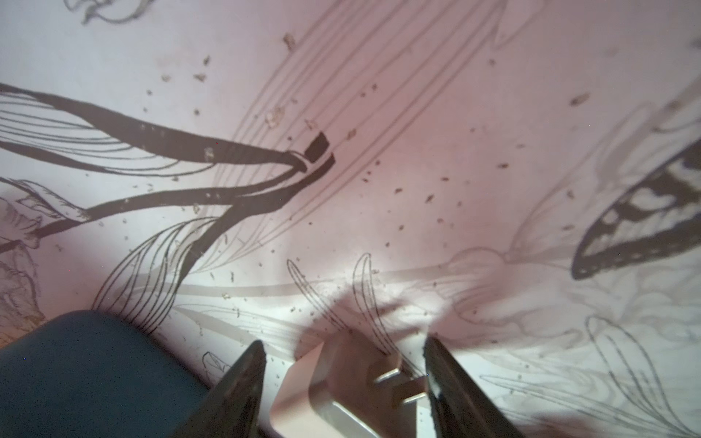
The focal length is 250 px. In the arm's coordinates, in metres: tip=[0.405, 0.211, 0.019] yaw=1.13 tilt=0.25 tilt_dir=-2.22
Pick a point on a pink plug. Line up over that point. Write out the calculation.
Pink plug: pixel (342, 383)
Where the gripper would land: (346, 356)
Offset right in the picture ≈ 0.001 m
Offset up in the picture ≈ 0.000 m
Picture right, in the arm's axes = (cos(yaw), sin(yaw)) = (cos(1.13), sin(1.13)) = (0.427, 0.904)
Picture up, in the arm's axes = (-sin(yaw), cos(yaw)) = (-0.904, 0.427)
Move = offset right × picture right + offset up × picture up = 0.001 × (0.427, 0.904) + 0.000 × (-0.904, 0.427) = (0.000, 0.001) m
Target = tip + move = (0.405, 0.211) + (0.000, 0.001) = (0.405, 0.212) m
Length of the move = √(0.000² + 0.001²) = 0.001 m
Lined up before the move (within 0.02 m)? 0.001 < 0.02, so yes
